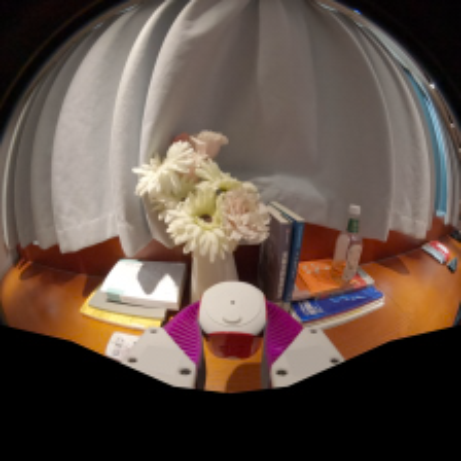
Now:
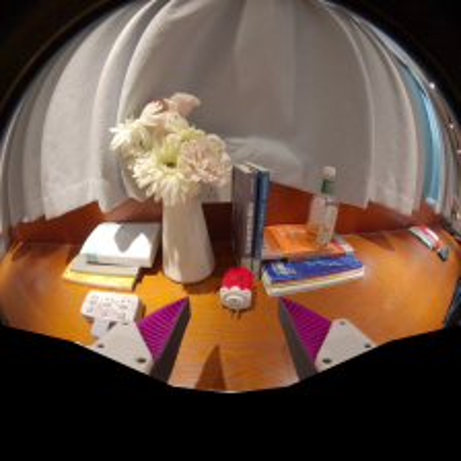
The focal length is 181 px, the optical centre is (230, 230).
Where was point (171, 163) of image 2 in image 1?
[207, 216]
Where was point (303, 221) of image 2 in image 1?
[327, 256]
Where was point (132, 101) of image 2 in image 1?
[156, 138]
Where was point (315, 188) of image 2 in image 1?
[340, 225]
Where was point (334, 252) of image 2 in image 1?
[357, 285]
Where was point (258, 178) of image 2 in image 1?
[293, 227]
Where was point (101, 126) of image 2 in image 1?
[122, 163]
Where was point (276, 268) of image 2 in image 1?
[304, 308]
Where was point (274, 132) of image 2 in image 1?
[299, 169]
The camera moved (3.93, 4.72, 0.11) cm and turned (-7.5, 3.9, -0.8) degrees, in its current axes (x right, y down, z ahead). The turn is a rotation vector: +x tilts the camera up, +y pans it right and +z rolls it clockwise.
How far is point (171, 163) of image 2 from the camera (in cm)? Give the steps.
In image 1: (207, 216)
Lens distortion: too large to triangulate
Depth ≈ 25.4 cm
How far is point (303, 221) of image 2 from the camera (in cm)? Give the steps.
In image 1: (327, 256)
Lens distortion: too large to triangulate
Depth ≈ 55.3 cm
